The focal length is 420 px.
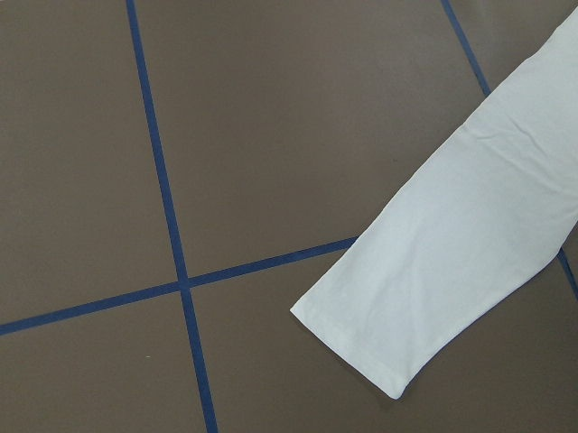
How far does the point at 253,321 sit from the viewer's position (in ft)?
1.36

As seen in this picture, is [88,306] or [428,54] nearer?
[88,306]

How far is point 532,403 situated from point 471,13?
18.60 inches

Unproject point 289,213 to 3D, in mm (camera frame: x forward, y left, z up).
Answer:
(451, 0, 6)

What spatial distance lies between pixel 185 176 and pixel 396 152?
0.785 feet

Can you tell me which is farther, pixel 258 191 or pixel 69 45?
pixel 69 45

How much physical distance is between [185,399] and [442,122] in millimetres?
411

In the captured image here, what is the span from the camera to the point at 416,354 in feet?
1.36

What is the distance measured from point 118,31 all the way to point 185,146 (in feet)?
0.58

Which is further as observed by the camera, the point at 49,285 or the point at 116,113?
the point at 116,113

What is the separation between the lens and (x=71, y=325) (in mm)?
403

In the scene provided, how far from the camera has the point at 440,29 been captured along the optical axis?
539 millimetres

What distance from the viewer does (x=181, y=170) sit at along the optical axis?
45.7 cm

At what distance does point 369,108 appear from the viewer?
496 mm

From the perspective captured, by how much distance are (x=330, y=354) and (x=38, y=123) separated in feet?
1.31

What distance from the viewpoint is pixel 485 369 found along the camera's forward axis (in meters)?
0.42

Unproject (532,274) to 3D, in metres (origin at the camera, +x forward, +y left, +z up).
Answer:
(0.448, -0.260, -0.060)

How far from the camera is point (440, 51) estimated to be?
0.53m

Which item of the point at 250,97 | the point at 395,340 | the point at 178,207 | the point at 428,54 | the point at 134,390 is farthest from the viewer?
the point at 428,54

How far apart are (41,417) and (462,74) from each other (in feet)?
1.92

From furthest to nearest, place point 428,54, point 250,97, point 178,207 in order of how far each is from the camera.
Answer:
point 428,54 → point 250,97 → point 178,207

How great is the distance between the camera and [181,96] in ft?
1.59

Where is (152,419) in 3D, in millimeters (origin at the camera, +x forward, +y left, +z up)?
(384, 126, -183)
